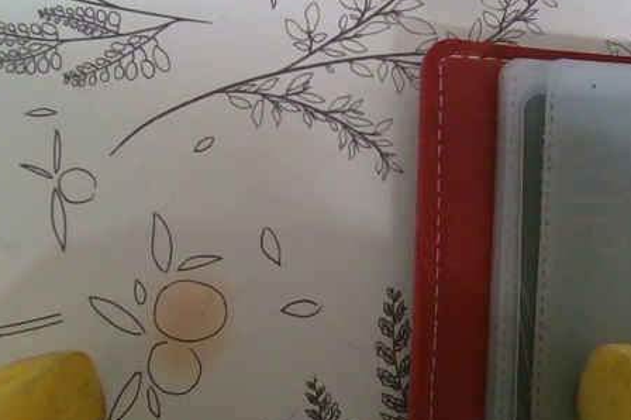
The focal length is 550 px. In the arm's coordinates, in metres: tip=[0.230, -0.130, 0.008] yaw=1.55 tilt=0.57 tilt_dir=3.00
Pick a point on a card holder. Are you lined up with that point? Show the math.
Card holder: pixel (458, 254)
Going straight down, the gripper lands at: (361, 365)
Offset right in the image ≈ 0.017 m
Offset up in the image ≈ 0.019 m
Image right, in the arm's axes = (cos(yaw), sin(yaw)) = (cos(1.55), sin(1.55)) = (0.021, 1.000)
Image up, in the arm's axes = (-sin(yaw), cos(yaw)) = (-1.000, 0.021)
Move = offset right × image right + offset up × image up = 0.017 × (0.021, 1.000) + 0.019 × (-1.000, 0.021) = (-0.019, 0.017) m
Target = tip + move = (0.230, -0.130) + (-0.019, 0.017) = (0.211, -0.113) m
Length of the move = √((-0.019)² + 0.017²) = 0.025 m
Lined up (within 0.02 m)? 0.025 ≥ 0.02, so no
